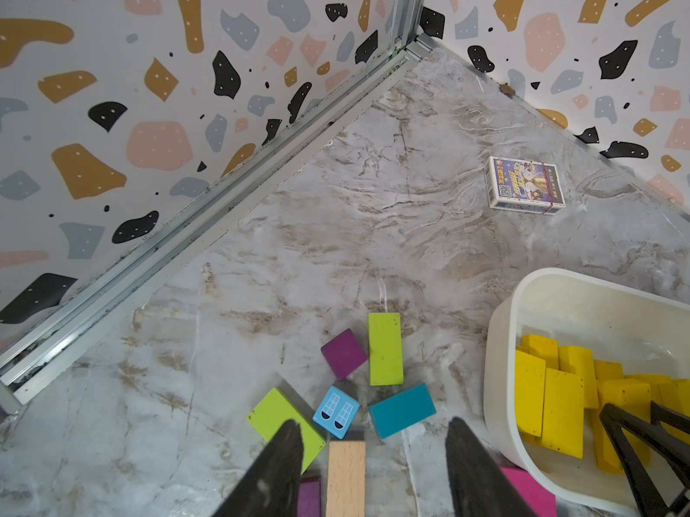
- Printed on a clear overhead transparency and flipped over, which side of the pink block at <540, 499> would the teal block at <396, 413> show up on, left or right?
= right
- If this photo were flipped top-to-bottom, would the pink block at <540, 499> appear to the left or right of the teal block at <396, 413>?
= right
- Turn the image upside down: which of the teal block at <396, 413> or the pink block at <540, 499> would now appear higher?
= the pink block
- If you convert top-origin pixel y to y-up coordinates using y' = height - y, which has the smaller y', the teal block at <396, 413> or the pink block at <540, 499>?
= the pink block
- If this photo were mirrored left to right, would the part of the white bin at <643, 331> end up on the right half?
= no
